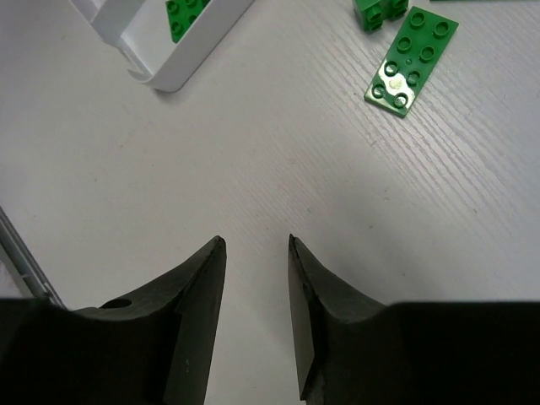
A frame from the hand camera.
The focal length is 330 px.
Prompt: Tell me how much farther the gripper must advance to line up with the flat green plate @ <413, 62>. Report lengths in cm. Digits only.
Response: 12.9

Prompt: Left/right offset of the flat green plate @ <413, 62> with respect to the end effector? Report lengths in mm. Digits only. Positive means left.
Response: -99

